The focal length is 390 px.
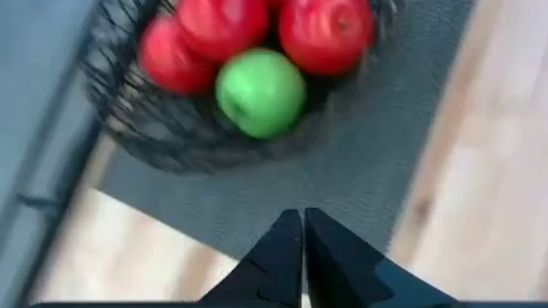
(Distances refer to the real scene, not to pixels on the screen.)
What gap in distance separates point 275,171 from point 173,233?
13.6 centimetres

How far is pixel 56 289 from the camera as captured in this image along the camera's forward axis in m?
0.47

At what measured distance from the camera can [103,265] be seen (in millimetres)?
455

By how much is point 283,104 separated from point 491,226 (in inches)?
7.74

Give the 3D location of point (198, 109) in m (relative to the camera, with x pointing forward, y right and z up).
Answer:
(0.439, -0.086, 0.051)

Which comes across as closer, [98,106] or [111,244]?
[98,106]

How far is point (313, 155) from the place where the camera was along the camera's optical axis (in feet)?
1.27

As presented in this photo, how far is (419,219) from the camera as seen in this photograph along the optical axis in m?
0.34

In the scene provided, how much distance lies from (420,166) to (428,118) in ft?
0.15

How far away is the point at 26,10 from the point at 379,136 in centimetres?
262.6

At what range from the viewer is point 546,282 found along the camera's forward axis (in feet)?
0.95

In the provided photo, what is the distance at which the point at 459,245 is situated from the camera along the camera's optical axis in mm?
318

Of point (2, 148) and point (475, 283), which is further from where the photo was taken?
point (2, 148)

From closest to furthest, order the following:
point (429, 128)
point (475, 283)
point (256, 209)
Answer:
1. point (475, 283)
2. point (429, 128)
3. point (256, 209)

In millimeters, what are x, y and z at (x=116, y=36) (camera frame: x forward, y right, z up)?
(490, -203, 151)

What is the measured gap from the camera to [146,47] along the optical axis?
0.40 m

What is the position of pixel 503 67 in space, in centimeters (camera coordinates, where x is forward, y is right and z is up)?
(34.0, 19.9, 7.5)

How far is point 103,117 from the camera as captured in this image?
0.36 meters

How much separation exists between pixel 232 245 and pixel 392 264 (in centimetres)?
33.9

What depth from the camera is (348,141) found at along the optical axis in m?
0.38

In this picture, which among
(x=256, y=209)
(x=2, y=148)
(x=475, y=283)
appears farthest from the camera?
(x=2, y=148)

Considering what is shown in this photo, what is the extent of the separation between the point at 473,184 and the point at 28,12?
2.69 m

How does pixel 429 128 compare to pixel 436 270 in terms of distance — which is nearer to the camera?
pixel 436 270
